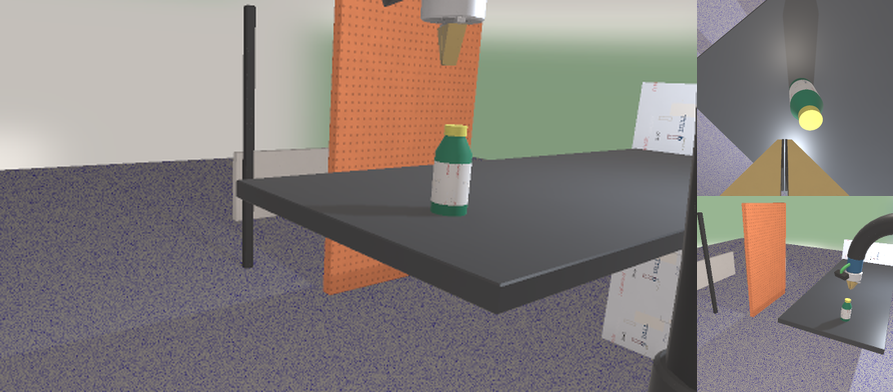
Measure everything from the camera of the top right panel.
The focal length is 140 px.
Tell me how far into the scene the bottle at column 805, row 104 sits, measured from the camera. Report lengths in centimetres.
18.3 cm.

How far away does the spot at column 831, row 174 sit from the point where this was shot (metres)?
0.384 m.

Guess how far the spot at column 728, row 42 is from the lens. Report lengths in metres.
0.238 m.

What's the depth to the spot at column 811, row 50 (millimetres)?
254 mm.

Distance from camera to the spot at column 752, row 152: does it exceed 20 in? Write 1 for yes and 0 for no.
0

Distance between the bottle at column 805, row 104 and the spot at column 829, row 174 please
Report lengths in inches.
11.7 in.

